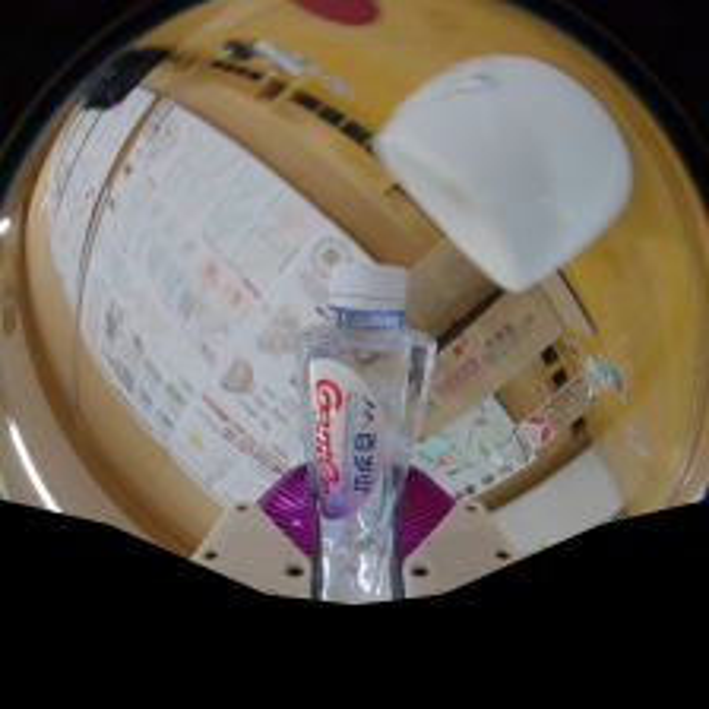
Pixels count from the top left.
(1) In this picture, how far from the camera is point (422,299)?
Solution: 39.9 centimeters
(2) In this picture, how far from the camera is point (276,242)?
Solution: 55.0 centimeters
(3) In this picture, how far from the camera is point (163,441)?
Solution: 96.5 centimeters
(4) In this picture, how far from the camera is point (368,226)?
Solution: 52.1 centimeters
(5) In this picture, how far from the camera is point (501,295)?
Solution: 33.5 centimeters
(6) In this picture, how far from the camera is point (545,476)?
Solution: 69.0 centimeters
(7) Distance, point (545,476) to point (501,295)?
Solution: 75.1 centimeters
